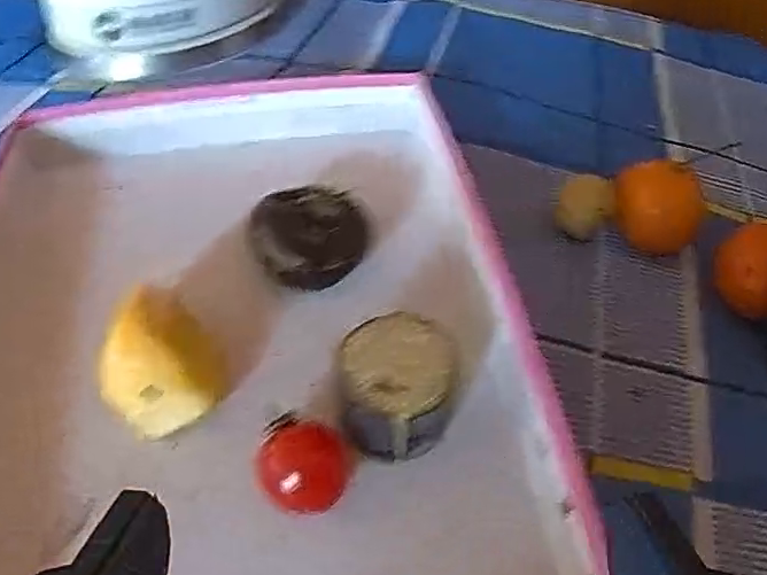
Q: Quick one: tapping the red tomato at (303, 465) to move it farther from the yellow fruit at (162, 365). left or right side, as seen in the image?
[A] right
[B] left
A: [B] left
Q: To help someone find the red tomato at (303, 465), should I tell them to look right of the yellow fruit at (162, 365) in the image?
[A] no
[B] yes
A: [B] yes
